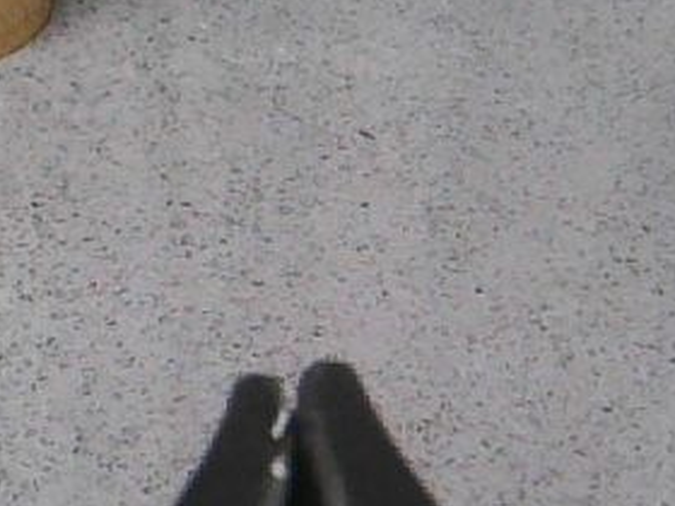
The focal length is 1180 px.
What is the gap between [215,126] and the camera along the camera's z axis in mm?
411

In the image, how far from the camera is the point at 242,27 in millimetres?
447

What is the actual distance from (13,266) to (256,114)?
104 mm

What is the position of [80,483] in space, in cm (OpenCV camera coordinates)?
(-6.8, 6.1, 32.2)

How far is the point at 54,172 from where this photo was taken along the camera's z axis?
388mm

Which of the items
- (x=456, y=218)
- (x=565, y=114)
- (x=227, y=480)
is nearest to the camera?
(x=227, y=480)

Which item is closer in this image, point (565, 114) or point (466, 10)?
point (565, 114)

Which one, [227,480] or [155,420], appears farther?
[155,420]

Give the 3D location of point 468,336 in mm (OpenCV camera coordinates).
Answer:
(40, 25, 368)

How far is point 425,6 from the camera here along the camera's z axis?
46.8 centimetres

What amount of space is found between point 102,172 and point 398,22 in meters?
0.138

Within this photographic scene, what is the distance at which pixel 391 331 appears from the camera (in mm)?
365

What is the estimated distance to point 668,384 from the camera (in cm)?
36.6

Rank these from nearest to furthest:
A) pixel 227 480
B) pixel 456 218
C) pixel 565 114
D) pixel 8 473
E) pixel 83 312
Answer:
1. pixel 227 480
2. pixel 8 473
3. pixel 83 312
4. pixel 456 218
5. pixel 565 114

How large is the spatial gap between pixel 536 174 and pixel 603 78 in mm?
62

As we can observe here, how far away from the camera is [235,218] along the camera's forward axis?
1.267 ft

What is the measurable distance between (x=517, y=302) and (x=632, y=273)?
42 mm

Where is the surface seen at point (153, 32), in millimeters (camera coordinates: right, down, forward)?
(-69, -83, 439)

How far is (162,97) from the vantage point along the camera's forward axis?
417 millimetres

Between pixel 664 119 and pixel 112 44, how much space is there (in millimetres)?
206

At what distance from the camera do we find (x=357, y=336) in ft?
1.190

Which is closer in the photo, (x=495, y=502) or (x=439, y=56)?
(x=495, y=502)

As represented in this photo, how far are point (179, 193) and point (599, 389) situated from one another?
5.70 inches
